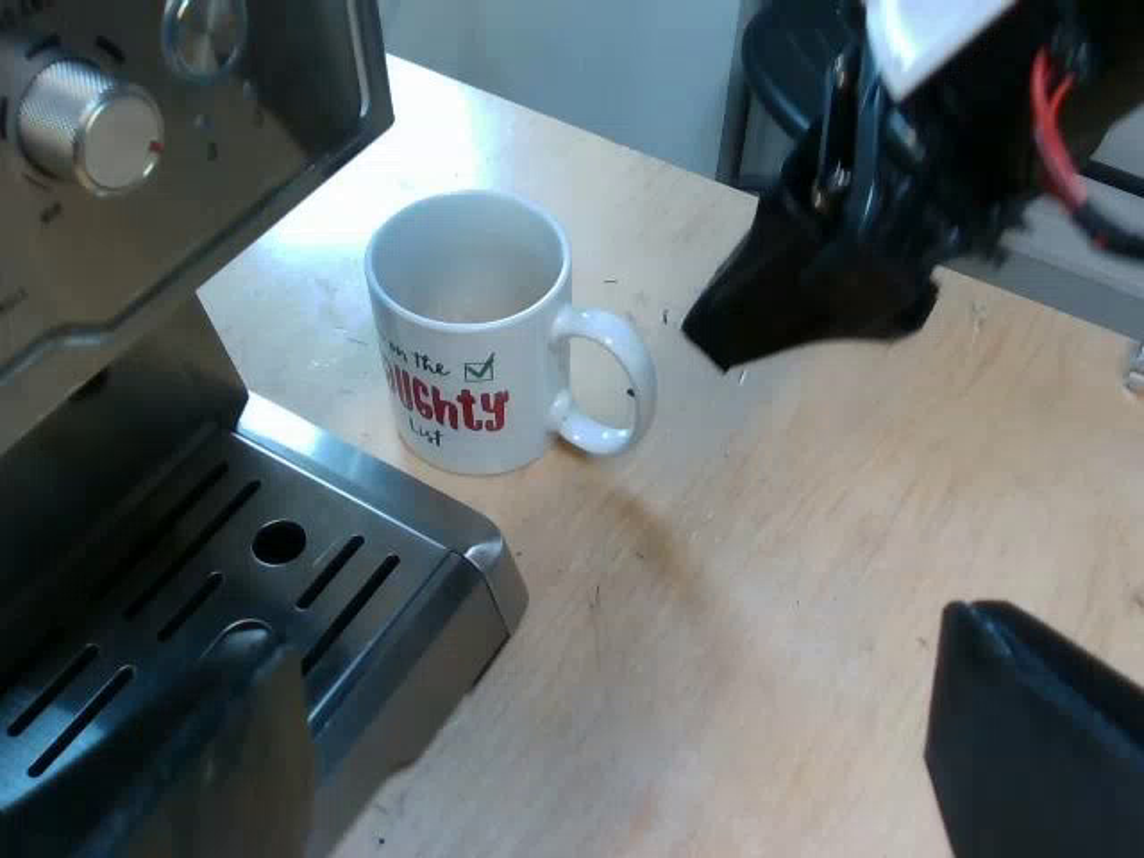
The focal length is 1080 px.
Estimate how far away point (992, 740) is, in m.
0.105
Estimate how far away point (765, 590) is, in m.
0.445
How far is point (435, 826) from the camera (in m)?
0.382
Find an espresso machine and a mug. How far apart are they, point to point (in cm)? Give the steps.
Espresso machine: at (247, 615), depth ≈ 36.6 cm
Mug: at (451, 365), depth ≈ 41.6 cm
Gap across the image ≈ 10.8 cm
Depth gap = 41.6 - 36.6 = 5.0 cm
Straight-line distance = sqrt(gap across the image^2 + depth gap^2) = sqrt(10.8^2 + 5.0^2) = 11.9 cm
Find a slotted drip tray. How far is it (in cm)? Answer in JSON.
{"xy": [240, 540], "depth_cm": 38.4}
